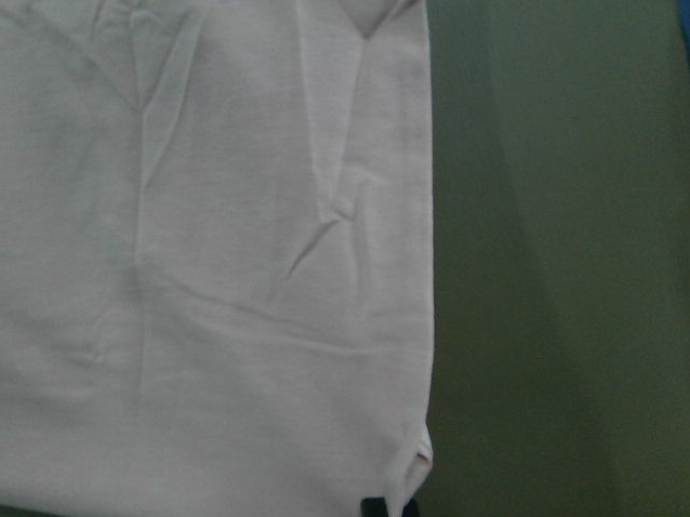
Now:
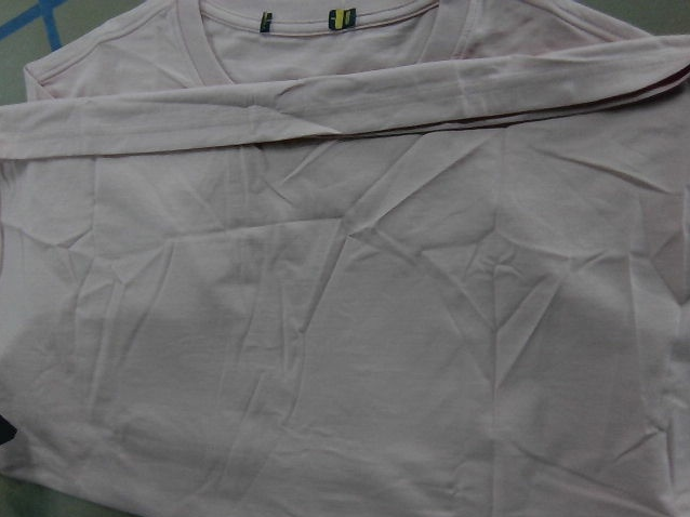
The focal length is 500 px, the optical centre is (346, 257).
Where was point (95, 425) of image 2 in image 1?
out of view
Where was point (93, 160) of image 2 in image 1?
out of view
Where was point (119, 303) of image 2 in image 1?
out of view
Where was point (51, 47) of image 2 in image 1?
out of view
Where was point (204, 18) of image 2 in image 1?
out of view
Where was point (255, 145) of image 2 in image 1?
out of view
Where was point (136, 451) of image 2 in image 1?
out of view
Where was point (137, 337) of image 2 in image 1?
out of view
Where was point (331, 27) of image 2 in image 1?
out of view
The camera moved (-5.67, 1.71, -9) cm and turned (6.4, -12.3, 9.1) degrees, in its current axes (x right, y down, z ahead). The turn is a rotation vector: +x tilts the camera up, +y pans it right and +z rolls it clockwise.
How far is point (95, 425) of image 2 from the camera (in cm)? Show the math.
In image 1: out of view, so can't triangulate
Estimated depth ≈ 35.1 cm
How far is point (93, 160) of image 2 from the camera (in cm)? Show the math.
In image 1: out of view, so can't triangulate
Estimated depth ≈ 35.2 cm
